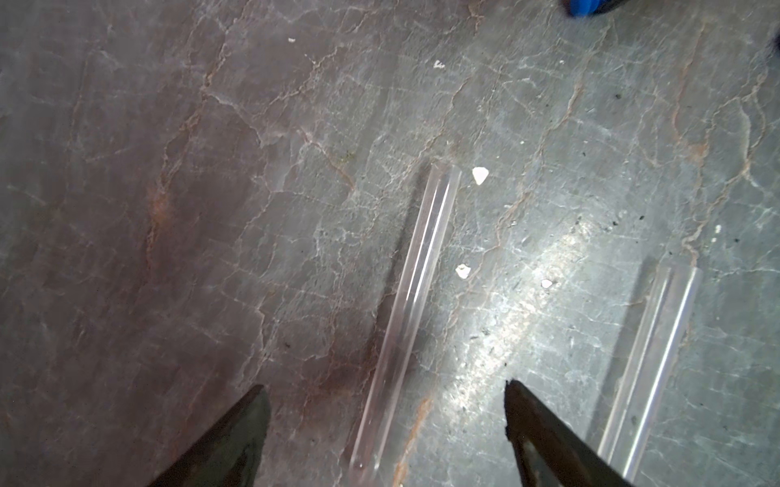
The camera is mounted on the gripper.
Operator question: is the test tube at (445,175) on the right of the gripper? Yes
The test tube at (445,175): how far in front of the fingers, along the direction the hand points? Looks like 83 millimetres.
